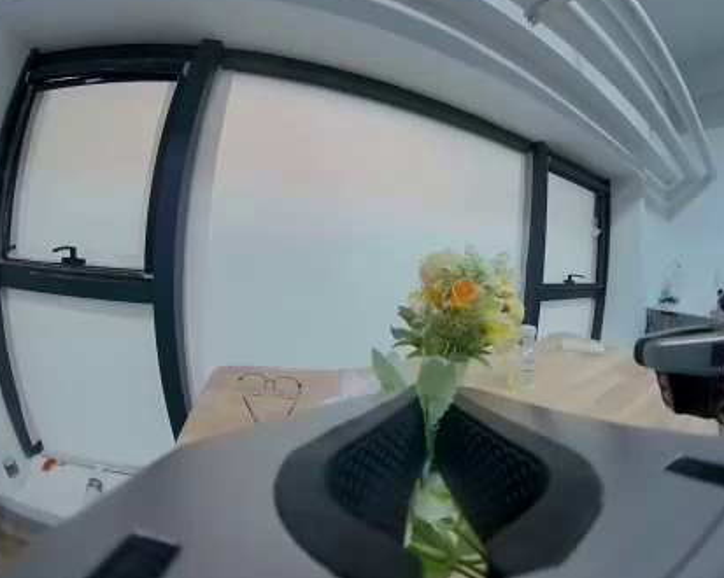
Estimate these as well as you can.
**Question:** In this image, which is closer: the spot at (605, 160) or the spot at (591, 270)?
**Answer:** the spot at (605, 160)

**Question:** How far back from the lens is the spot at (232, 48)? Answer in cm.
**Answer:** 75 cm

**Question:** Between the spot at (591, 270) and the spot at (475, 140), what's the distance? Answer in cm.
**Answer:** 142 cm

**Question:** Along the viewing direction, how far away is the spot at (262, 405)? Answer in cm.
**Answer:** 54 cm

**Question:** which one is more distant the spot at (475, 140) or the spot at (400, 16)
**Answer:** the spot at (475, 140)

**Question:** Report the depth value at the spot at (600, 230). Answer in cm.
**Answer:** 150 cm

**Question:** Can you estimate how far the spot at (600, 230) is from the spot at (262, 405)? Answer in cm.
**Answer:** 236 cm

**Question:** How far apart are the spot at (605, 160) and the spot at (400, 16) in real space, point to point? Answer in cm.
**Answer:** 155 cm

